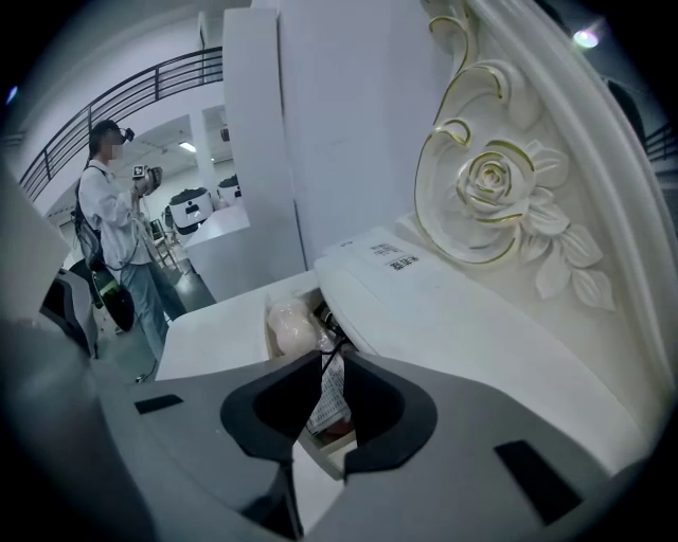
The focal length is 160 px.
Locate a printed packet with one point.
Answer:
(329, 393)

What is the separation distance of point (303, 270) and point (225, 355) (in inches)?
31.42

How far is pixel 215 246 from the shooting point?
0.674 m

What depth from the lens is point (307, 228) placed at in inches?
28.20

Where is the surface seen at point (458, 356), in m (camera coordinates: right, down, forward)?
(0.081, 0.057, 0.086)

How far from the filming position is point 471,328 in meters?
0.100

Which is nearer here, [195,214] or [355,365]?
[355,365]

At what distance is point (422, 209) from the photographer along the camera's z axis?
164mm

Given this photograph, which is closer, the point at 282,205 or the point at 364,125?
the point at 364,125

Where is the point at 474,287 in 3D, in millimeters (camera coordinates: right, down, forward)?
(135, 15, 131)

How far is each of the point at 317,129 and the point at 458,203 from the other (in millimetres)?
451

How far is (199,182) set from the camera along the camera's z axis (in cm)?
178.7

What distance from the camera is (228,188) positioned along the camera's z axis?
1497 mm

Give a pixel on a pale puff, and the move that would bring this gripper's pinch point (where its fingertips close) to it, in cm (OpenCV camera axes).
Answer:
[291,325], offset (-3.5, -0.5, 3.1)

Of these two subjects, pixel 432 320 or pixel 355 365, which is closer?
pixel 355 365

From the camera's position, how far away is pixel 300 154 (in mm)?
513

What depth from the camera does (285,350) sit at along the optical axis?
0.412 ft

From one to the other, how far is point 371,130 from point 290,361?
0.339 meters

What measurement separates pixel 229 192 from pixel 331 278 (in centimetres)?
205.9
